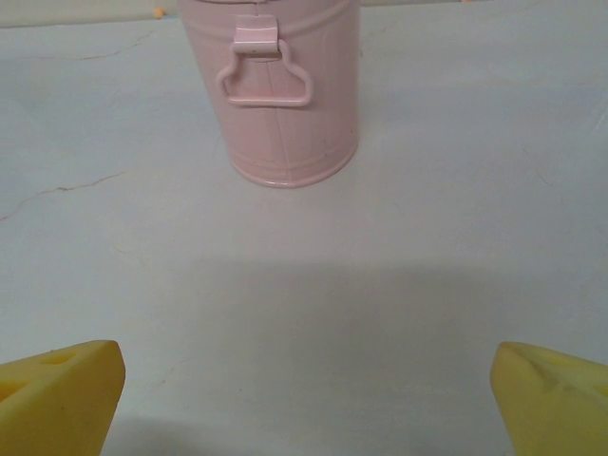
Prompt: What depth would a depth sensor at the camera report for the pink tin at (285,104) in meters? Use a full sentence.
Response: Relative to the camera, the pink tin at (285,104) sits at a depth of 0.181 meters.

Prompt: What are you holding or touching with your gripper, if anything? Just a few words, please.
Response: Nothing at all

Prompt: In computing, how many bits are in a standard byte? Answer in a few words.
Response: Eight bits

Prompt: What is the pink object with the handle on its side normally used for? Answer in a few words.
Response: Holding or storing things

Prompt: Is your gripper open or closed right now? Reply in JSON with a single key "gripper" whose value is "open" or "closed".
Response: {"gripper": "open"}

